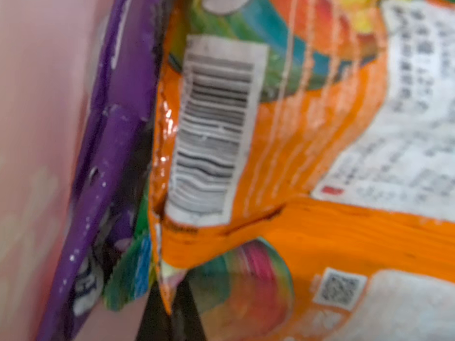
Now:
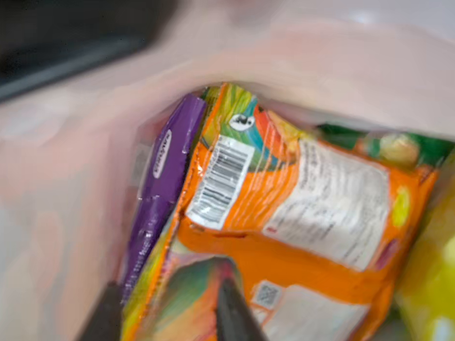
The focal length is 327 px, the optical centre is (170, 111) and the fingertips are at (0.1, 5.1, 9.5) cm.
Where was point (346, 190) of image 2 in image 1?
out of view
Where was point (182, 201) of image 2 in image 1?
[154, 189]
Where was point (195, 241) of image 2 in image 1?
[186, 253]
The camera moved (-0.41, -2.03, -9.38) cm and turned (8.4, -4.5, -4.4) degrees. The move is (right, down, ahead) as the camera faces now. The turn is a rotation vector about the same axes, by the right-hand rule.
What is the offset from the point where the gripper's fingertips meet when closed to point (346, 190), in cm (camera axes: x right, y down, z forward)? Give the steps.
In image 1: out of view, so can't triangulate
Depth by eye ≈ 15.5 cm
Right of the camera ≈ 8.3 cm
Down from the camera ≈ 3.5 cm
From the fingertips = (right, down, depth) − fingertips = (8.3, 3.5, 15.5) − (0.1, 5.1, 9.5) = (8.2, -1.6, 6.0) cm
Would closing now pinch that exact spot? no
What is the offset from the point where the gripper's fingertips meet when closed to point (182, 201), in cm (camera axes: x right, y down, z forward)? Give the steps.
In image 1: (154, 189)
Lens distortion: small, but non-square pixels can throw off triangulation
Depth by eye ≈ 15.5 cm
Right of the camera ≈ 0.6 cm
Down from the camera ≈ 4.0 cm
From the fingertips = (right, down, depth) − fingertips = (0.6, 4.0, 15.5) − (0.1, 5.1, 9.5) = (0.5, -1.1, 6.0) cm
Would closing now pinch that exact spot? no
